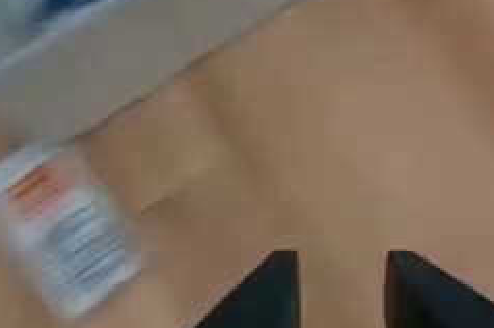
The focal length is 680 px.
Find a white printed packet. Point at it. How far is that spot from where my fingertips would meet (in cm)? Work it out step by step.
Where the fingertips would meet: at (351, 273), depth ≈ 10.9 cm
White printed packet: at (46, 208), depth ≈ 23.1 cm
Ahead = object depth - fingertip depth = 23.1 - 10.9 = 12.2 cm
Right of the fingertips ≈ -9.3 cm
Down from the fingertips ≈ -0.1 cm
Straight-line distance = sqrt(ahead^2 + right^2 + down^2) = sqrt(12.2^2 + (-9.3)^2 + (-0.1)^2) = 15.3 cm
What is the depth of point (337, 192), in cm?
23.9
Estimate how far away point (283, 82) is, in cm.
24.9
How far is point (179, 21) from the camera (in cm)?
20.3
